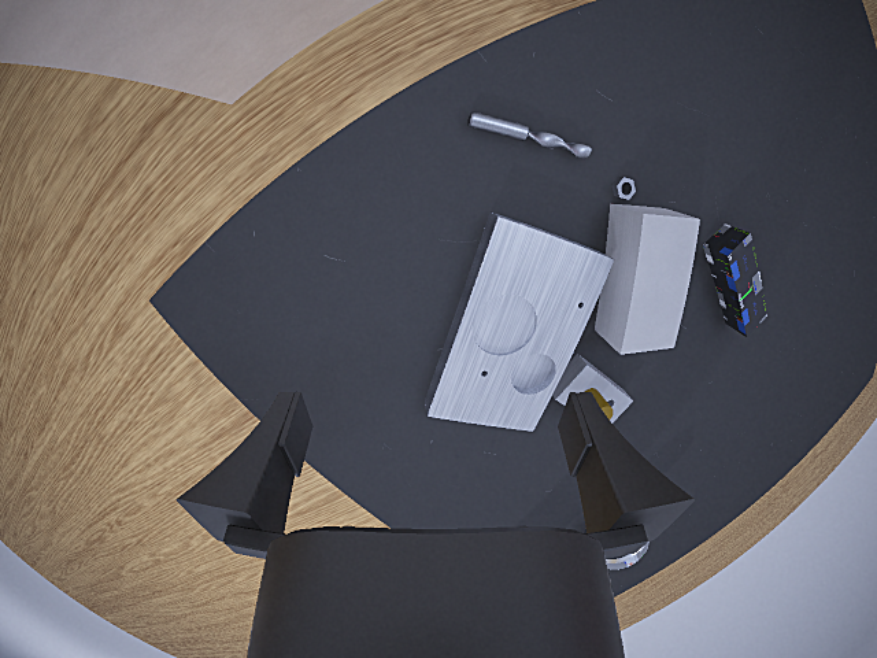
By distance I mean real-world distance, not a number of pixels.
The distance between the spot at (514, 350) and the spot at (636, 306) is 10 cm.
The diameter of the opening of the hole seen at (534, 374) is 4 cm.
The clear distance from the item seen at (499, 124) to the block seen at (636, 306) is 4 cm.
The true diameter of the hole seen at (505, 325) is 5 cm.
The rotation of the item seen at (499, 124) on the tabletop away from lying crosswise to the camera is 11 degrees.
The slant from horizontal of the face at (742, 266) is 0 degrees.
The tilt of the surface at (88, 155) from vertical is 90 degrees.
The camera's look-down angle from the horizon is 63 degrees.
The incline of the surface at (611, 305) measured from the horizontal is 90 degrees.
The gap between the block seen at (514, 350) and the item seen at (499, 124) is 5 cm.
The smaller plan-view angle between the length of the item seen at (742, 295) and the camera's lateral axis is 51 degrees.
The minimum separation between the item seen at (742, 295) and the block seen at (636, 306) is 5 cm.
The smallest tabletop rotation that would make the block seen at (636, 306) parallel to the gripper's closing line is 89 degrees.
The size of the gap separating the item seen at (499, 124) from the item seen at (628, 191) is 3 cm.
